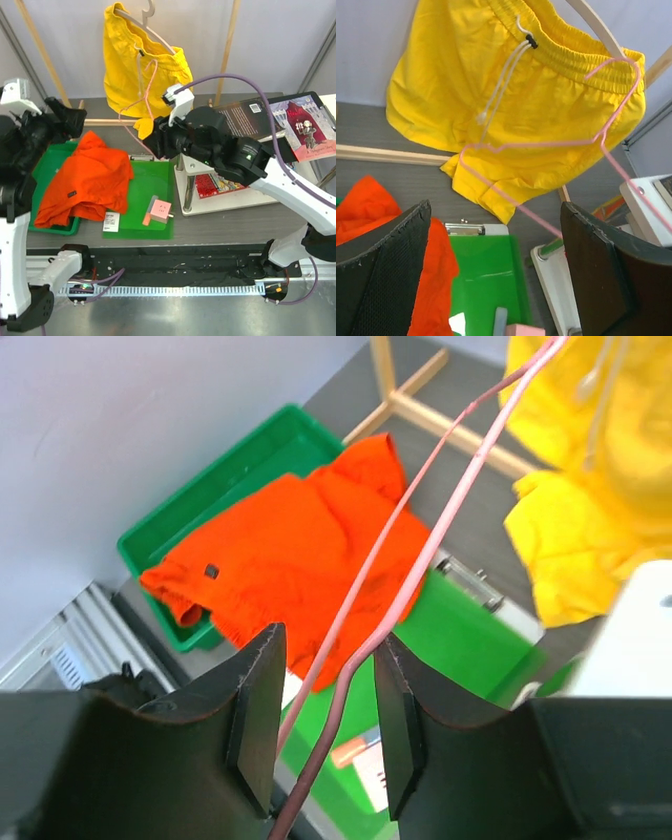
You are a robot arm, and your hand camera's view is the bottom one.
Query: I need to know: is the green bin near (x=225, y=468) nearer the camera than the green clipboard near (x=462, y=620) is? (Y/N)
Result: N
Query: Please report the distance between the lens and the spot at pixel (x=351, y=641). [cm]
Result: Maybe 52.4cm.
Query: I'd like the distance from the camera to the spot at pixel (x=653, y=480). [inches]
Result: Looks like 13.8in.
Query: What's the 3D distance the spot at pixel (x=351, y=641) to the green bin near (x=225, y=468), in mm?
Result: approx 365mm
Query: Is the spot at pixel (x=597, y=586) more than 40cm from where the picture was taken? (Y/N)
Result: Y
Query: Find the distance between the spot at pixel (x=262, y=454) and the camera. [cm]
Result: It's 69.9cm away.
